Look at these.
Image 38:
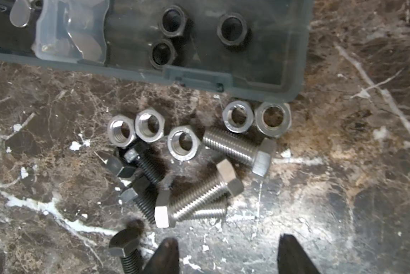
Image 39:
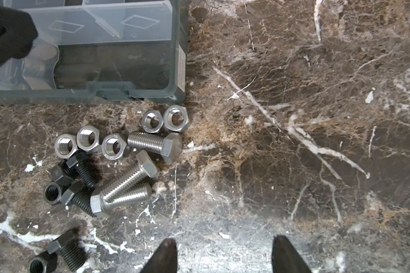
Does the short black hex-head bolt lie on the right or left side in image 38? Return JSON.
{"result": "left"}
